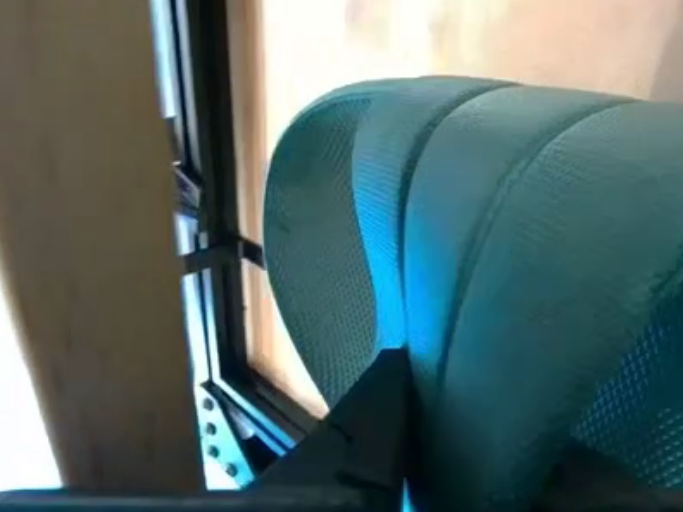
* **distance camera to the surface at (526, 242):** 68 millimetres.
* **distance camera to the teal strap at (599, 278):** 60 millimetres.
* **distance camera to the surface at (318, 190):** 125 millimetres.
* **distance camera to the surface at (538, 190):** 69 millimetres.
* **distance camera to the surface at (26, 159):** 67 millimetres.
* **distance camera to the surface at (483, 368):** 69 millimetres.
